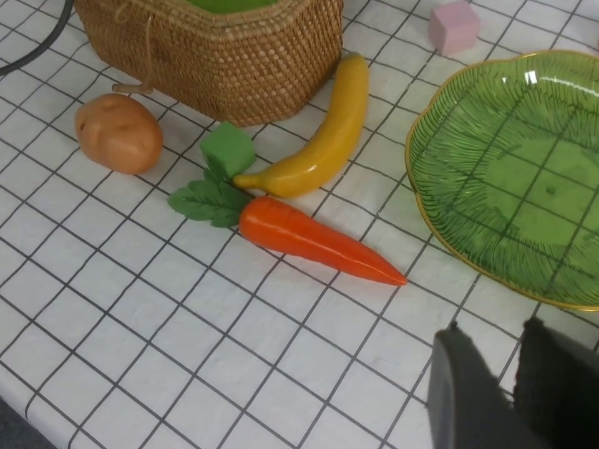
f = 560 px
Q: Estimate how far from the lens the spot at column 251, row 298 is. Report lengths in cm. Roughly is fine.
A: 46 cm.
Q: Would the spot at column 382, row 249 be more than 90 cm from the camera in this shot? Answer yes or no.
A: No.
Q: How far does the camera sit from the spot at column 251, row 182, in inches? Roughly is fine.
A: 20 in.
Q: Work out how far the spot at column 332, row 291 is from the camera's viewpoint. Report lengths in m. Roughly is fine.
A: 0.46 m.
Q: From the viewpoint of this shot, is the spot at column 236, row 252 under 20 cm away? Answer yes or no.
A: No.
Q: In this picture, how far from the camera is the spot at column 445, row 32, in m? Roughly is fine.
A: 0.56 m.
